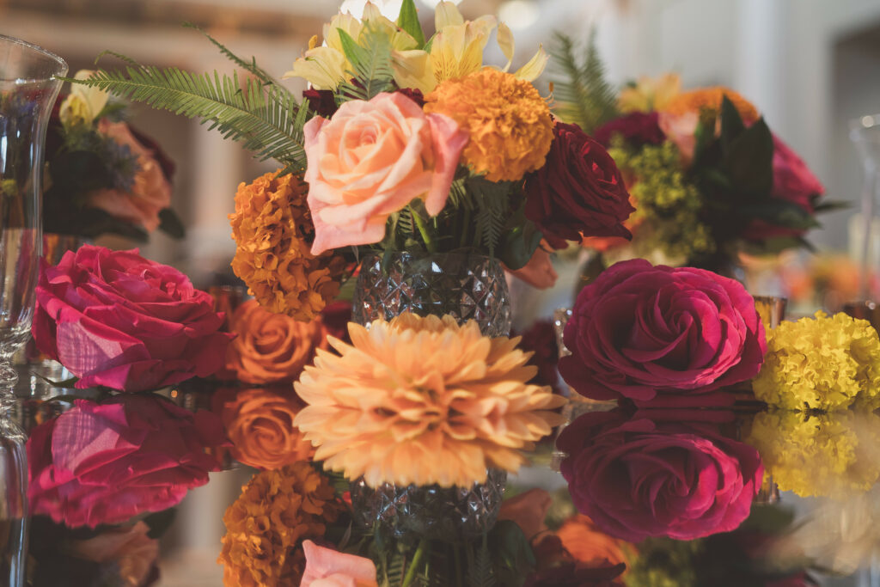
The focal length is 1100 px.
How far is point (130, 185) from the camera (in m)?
0.68
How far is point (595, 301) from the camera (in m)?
0.53
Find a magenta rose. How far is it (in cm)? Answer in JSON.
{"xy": [661, 333], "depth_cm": 52.3}
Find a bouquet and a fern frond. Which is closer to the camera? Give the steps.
Bouquet: at (692, 167), depth: about 76.3 cm
Fern frond: at (220, 107), depth: about 52.9 cm
Comparison: 52.9 < 76.3
Closer: fern frond
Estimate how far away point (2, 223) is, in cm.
51.5
